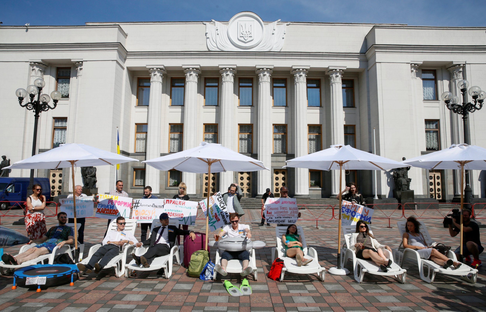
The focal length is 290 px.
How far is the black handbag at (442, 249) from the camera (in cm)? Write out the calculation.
Endpoints: (436, 244), (448, 252)
Real span ~ 30.5 cm
Span in pixels = sqrt((448 - 436)**2 + (252 - 244)**2) = 14 px
Distance = focal length * real span / span in pixels = 290 * 30.5 / 14 = 631.8 cm
